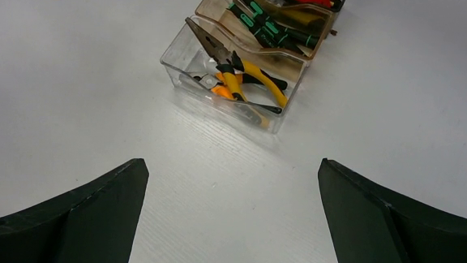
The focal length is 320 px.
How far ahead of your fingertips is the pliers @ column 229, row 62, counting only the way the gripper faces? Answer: It's 0.232 m.
